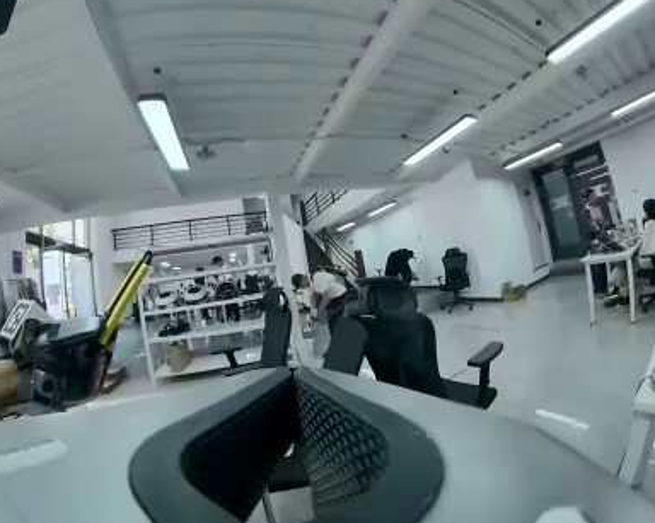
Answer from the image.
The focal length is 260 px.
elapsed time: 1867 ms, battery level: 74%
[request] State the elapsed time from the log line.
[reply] 1867 ms
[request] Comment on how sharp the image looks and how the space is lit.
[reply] The image is somewhat soft and low in detail, with bright, cool light from ceiling fixtures and windows.
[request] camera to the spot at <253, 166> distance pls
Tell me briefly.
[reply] Estimated at 11.4 feet.
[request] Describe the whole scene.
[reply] A wide-angle view shows a bright, white-walled workspace with black office chairs, a white shelving unit full of items and several people in the background. Long ceiling lights hang overhead, and a staircase with a dark railing is visible toward the back. A dark gripper-like structure with textured inner surfaces fills the bottom of the view.
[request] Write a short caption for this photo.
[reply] Gripper's view of a bright open workspace
